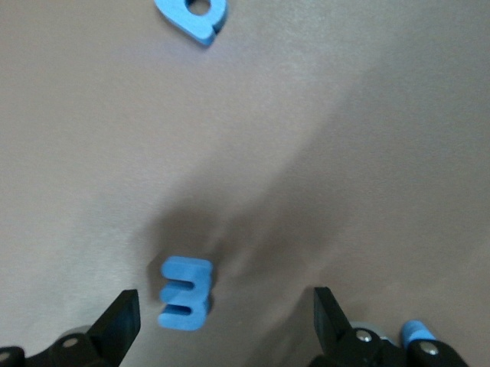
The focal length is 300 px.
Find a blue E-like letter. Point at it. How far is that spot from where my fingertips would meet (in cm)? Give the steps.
Where the fingertips would meet: pixel (227, 292), depth ≈ 16.4 cm
Blue E-like letter: pixel (184, 302), depth ≈ 14.7 cm
Ahead = object depth − fingertip depth = 14.7 − 16.4 = -1.7 cm
Right of the fingertips ≈ -2.1 cm
Down from the fingertips ≈ -0.1 cm
Distance = √(ahead² + right² + down²) = √((-1.7)² + (-2.1)² + (-0.1)²) = 2.7 cm
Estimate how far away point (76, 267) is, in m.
0.16
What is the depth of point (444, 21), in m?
0.13
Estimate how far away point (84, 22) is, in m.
0.14
